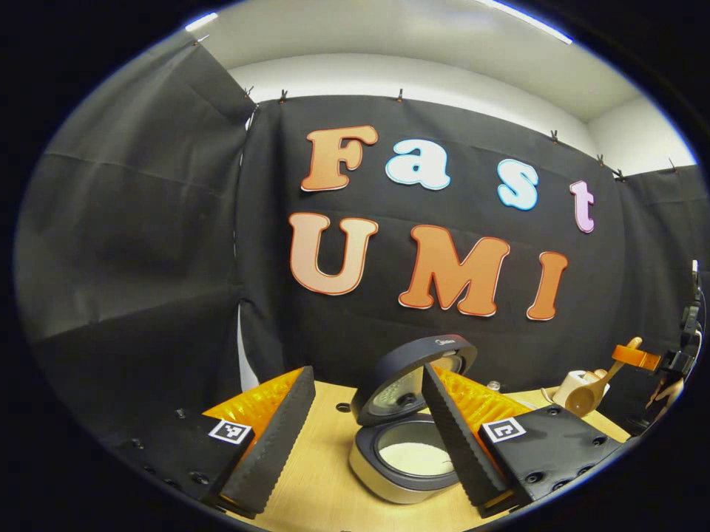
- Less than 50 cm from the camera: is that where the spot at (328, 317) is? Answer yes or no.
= No
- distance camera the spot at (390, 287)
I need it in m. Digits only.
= 0.789
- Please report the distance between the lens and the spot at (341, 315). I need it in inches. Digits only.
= 33.0
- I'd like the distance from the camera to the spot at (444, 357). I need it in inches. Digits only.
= 13.6
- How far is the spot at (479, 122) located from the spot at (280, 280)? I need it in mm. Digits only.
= 1131
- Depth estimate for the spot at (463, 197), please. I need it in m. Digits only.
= 0.738
